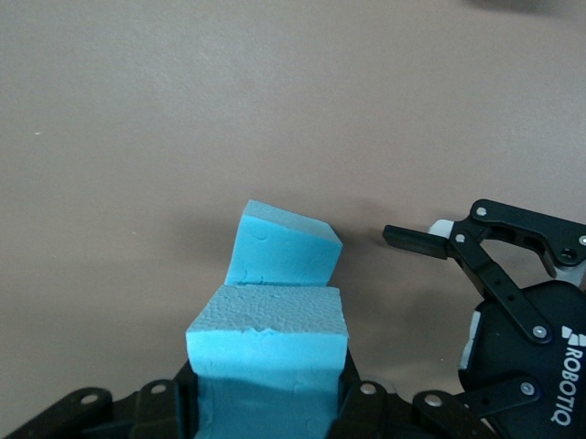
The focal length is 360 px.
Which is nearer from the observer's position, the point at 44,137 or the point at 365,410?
the point at 365,410

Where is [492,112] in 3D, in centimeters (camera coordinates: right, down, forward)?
(13.9, -7.9, 24.9)

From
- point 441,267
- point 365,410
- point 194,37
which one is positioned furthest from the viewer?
point 441,267

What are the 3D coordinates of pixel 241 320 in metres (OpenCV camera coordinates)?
(-0.020, 0.035, 0.127)

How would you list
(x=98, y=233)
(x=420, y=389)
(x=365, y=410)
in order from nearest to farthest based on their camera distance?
(x=365, y=410)
(x=98, y=233)
(x=420, y=389)

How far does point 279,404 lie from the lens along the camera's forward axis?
12.1cm

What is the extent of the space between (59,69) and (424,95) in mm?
239

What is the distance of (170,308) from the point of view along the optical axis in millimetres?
262

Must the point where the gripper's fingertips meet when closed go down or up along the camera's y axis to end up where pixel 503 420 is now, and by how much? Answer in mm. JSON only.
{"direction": "down", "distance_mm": 23}

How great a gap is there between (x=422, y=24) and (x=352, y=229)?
0.145m

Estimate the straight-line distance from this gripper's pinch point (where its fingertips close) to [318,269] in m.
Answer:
0.056

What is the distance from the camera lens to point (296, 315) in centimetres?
13.4

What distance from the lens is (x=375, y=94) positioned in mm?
241

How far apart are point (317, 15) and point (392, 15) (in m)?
0.050

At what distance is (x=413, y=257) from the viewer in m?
0.267

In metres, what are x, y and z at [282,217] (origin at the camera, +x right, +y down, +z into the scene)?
(-0.008, -0.004, 0.220)

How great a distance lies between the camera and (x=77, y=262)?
0.250 m

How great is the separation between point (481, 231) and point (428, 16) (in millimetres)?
151

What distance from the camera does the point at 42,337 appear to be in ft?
0.850

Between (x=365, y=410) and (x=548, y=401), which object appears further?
(x=548, y=401)

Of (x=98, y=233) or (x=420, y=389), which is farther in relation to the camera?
(x=420, y=389)

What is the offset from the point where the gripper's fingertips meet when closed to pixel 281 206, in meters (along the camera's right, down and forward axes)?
(0.000, -0.074, 0.088)

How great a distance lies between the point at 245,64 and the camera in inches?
9.09

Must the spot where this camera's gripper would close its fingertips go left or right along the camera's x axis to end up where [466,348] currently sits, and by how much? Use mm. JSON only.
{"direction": "right", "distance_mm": 91}

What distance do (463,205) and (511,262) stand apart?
0.062m

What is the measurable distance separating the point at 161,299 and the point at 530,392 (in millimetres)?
228

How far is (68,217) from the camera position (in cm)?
24.3
